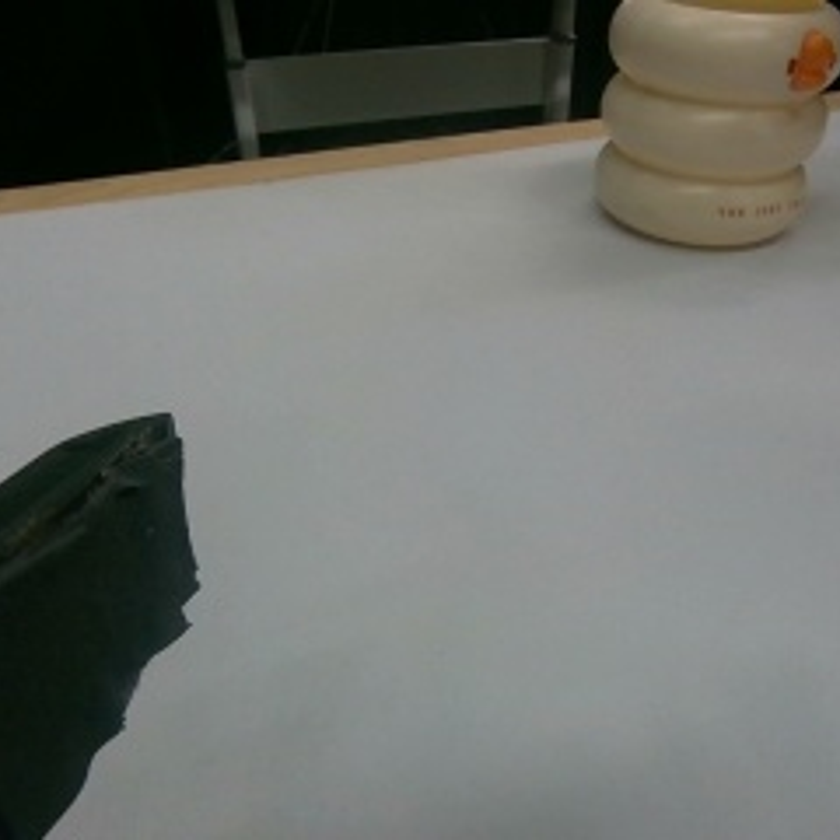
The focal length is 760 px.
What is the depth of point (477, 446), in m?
0.24
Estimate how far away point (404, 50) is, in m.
1.68
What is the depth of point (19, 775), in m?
0.06
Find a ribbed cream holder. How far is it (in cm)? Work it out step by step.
Pixel: (729, 61)
Edges: (602, 108), (825, 129)
Size in pixels = √((825 - 602)² + (129 - 108)²) = 224 px
Real size ≈ 9.8 cm
Distance from the camera = focal length · real size / size in pixels = 760 · 9.8 / 224 = 33.3 cm
